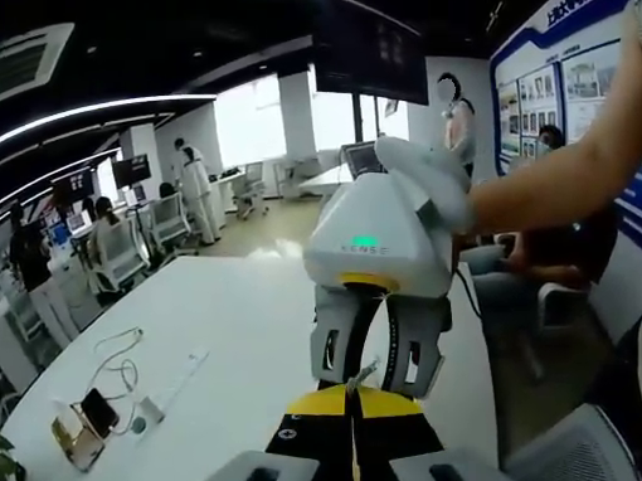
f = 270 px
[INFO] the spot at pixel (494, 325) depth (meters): 0.90
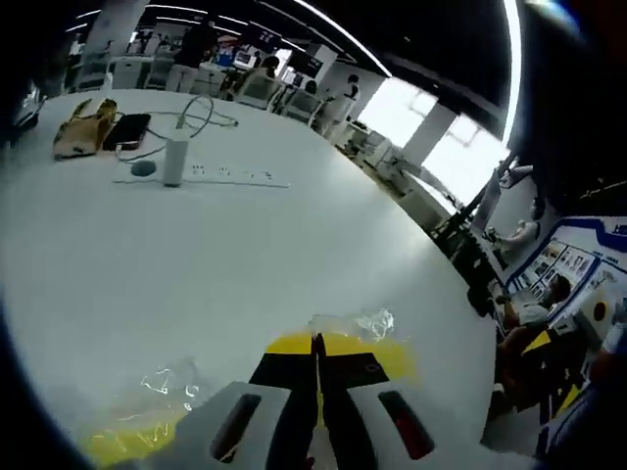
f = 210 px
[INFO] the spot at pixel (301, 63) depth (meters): 2.49
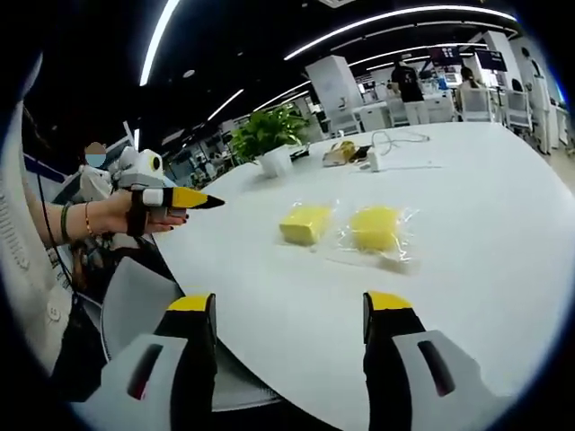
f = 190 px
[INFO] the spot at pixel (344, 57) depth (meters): 4.27
